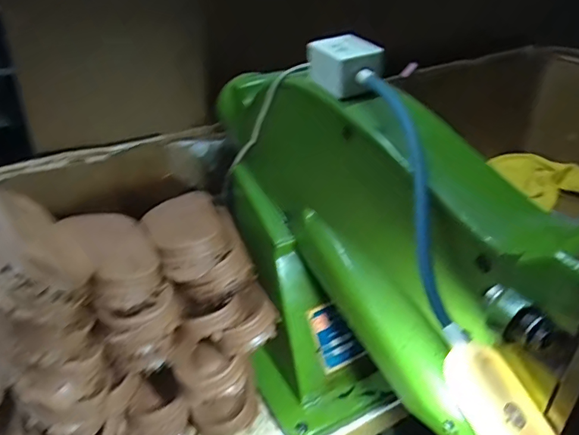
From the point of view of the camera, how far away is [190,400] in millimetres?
464

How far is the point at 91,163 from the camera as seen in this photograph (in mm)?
598

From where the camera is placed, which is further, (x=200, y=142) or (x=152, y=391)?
(x=200, y=142)

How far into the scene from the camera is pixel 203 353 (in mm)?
495

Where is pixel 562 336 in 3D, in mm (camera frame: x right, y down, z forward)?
(125, 54, 217)

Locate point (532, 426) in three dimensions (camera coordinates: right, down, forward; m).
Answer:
(0.118, 0.102, 0.229)

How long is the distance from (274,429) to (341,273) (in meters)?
0.22

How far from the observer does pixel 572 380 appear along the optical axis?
22.6 cm

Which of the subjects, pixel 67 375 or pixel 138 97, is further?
pixel 138 97

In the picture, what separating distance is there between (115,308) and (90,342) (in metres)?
0.04

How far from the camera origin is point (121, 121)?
0.68m

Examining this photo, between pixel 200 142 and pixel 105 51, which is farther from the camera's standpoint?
pixel 200 142

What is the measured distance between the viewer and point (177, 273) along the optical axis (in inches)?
17.81

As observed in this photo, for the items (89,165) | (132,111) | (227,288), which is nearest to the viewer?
(227,288)

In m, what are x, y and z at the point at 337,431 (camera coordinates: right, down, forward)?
(0.053, 0.232, 0.514)

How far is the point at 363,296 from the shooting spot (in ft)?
1.35

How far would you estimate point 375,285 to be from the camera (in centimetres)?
40.4

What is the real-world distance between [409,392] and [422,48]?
31.66 inches

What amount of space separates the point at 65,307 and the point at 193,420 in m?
0.23

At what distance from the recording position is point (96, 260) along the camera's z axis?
416 millimetres

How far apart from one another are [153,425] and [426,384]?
294 mm

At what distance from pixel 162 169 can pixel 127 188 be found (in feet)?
0.18

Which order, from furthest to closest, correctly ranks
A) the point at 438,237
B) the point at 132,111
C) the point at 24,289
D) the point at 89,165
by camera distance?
the point at 132,111, the point at 89,165, the point at 24,289, the point at 438,237
